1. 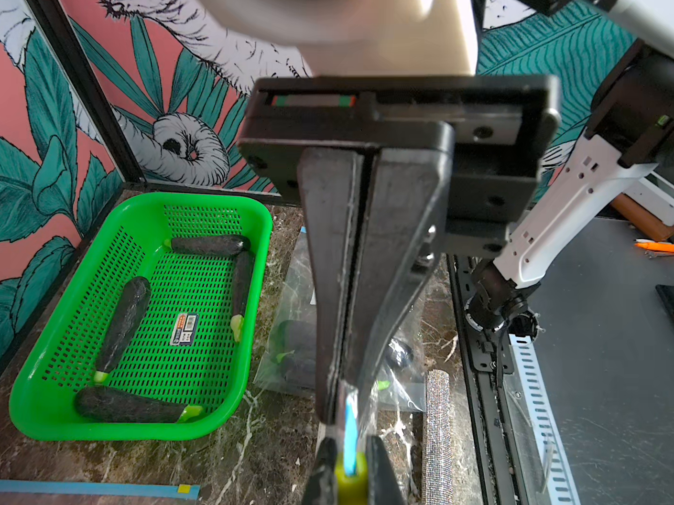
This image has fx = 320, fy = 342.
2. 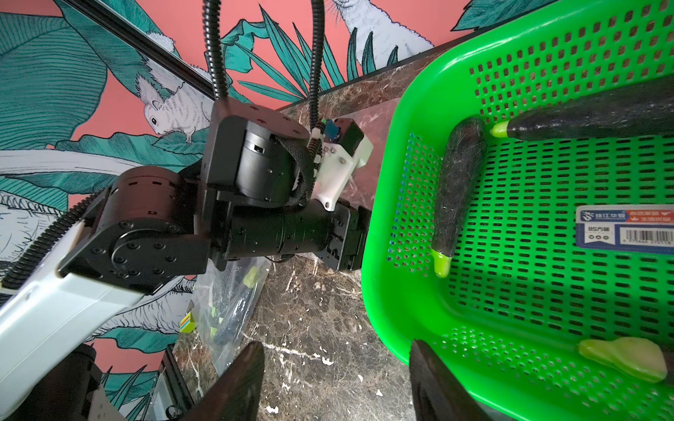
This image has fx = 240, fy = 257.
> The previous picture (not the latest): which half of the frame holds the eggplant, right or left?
left
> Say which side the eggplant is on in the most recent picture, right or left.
right
